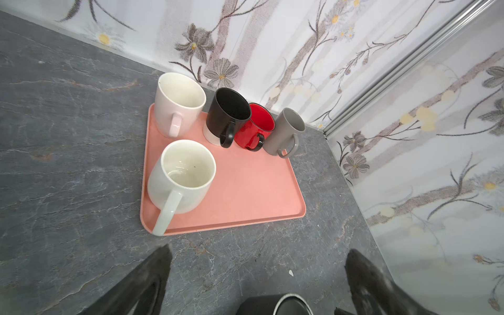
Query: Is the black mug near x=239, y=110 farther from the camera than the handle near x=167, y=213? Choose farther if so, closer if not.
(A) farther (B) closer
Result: (A)
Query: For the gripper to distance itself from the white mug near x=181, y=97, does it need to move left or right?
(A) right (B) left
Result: (A)
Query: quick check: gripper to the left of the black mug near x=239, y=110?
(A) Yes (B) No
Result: (B)
